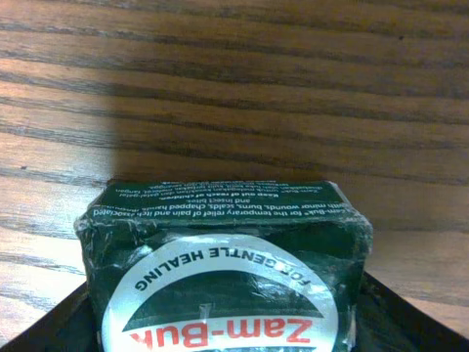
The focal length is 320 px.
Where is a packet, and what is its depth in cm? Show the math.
Position in the image: (224, 260)
Edge pixels: (85, 266), (362, 266)
Apparent span = 362 - 85 = 277 px
Real span ≈ 5.8 cm
Depth = focal length × real span / apparent span = 320 × 5.8 / 277 = 6.7 cm
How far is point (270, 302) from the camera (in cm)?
6.6
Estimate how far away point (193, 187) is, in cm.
8.0
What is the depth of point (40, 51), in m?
0.078
